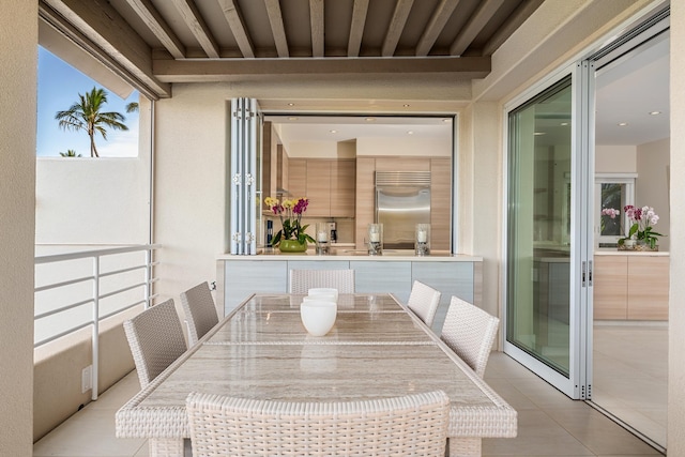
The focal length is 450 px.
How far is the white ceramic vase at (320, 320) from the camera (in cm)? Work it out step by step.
Edge pixels: (318, 299), (318, 336)
Physical size ≈ 13.6 cm
Apparent size = 336 - 299 = 37 px
Distance from the camera = focal length × physical size / apparent size = 450 × 13.6 / 37 = 165.4 cm
